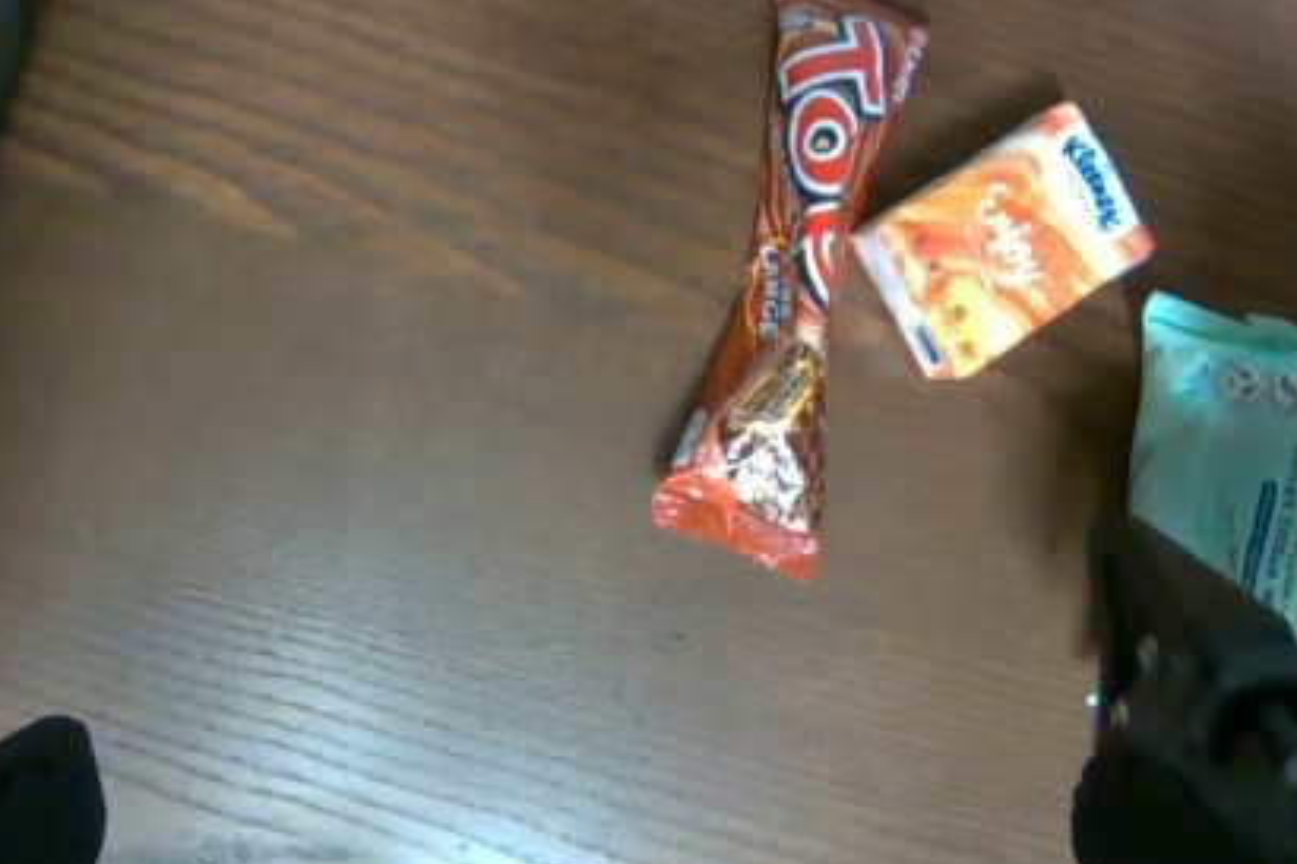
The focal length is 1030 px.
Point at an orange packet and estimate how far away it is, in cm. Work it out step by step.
Location: (988, 254)
Endpoints: (892, 316), (1114, 175)
Size in the image = sqrt((1114 - 892)**2 + (316 - 175)**2) = 263 px
True size ~ 7.5 cm
Distance from the camera = focal length * true size / size in the image = 1030 * 7.5 / 263 = 29.4 cm
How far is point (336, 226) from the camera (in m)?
0.319
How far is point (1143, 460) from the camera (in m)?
0.305
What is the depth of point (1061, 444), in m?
0.329
